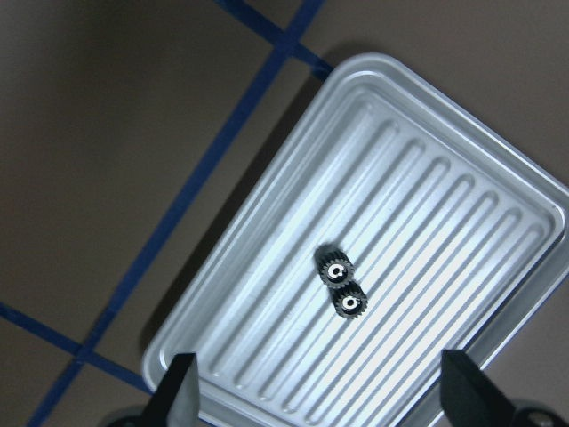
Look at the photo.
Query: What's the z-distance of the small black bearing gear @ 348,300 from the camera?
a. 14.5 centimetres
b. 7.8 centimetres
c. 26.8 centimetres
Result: c
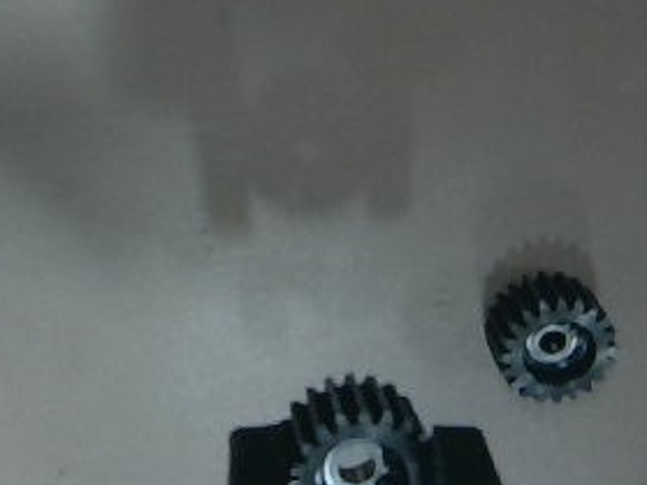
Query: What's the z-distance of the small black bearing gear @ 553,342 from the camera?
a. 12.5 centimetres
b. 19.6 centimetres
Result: b
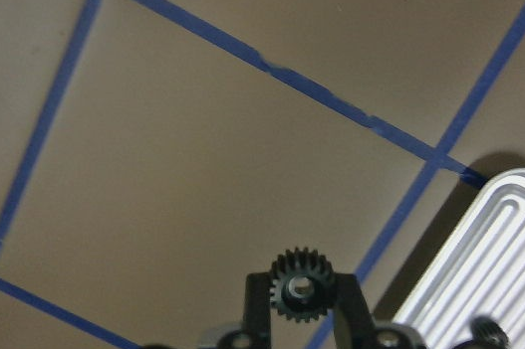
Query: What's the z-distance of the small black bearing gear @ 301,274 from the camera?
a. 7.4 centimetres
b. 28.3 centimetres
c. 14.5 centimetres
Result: c
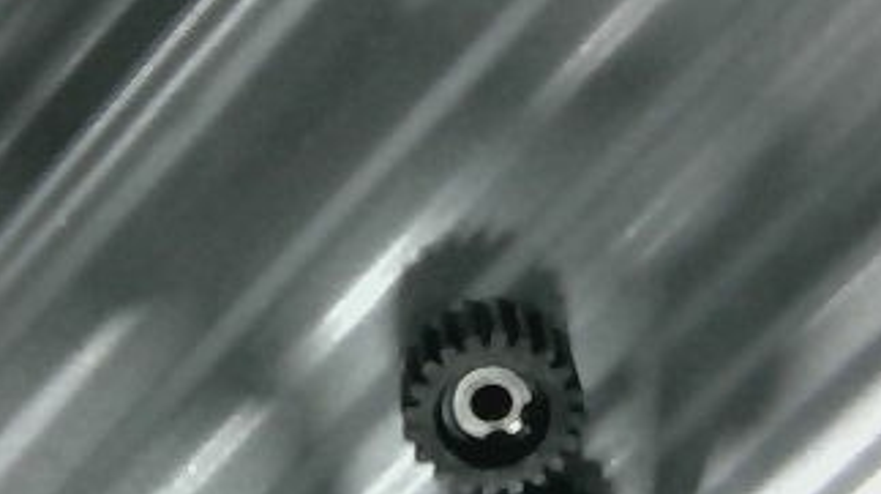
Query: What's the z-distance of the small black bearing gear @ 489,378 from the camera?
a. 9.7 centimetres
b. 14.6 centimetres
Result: b
